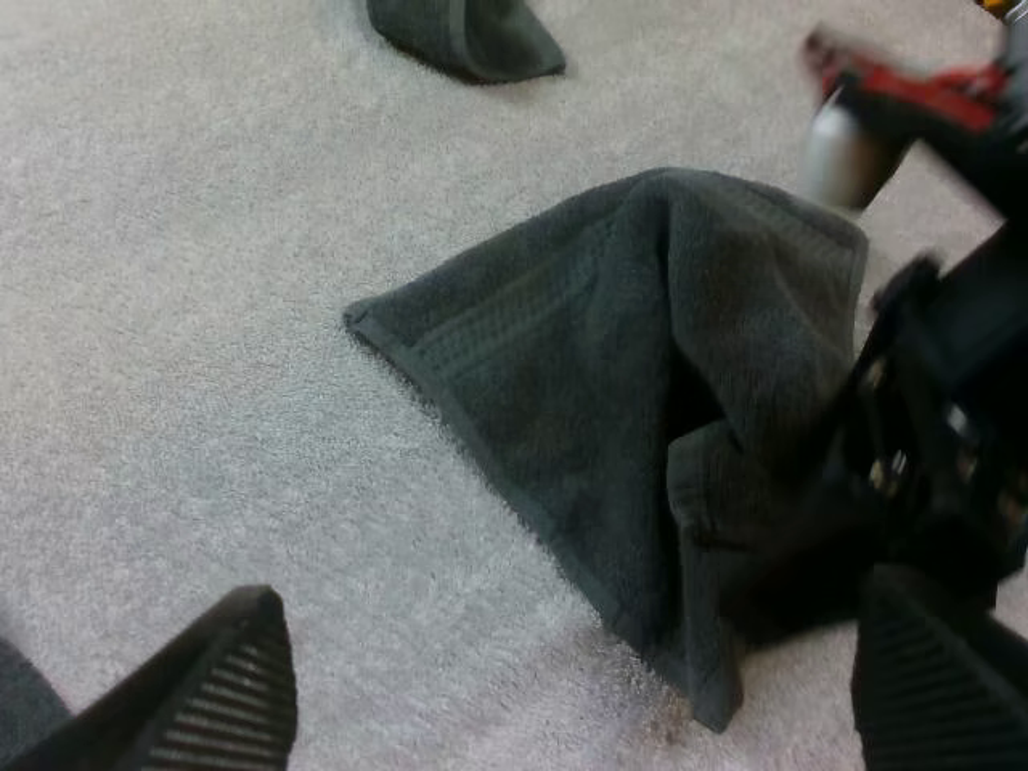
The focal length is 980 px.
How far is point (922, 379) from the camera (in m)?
0.246
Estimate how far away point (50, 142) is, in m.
0.476
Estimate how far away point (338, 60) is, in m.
0.535
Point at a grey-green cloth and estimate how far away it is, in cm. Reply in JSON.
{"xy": [490, 40], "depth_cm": 54.3}
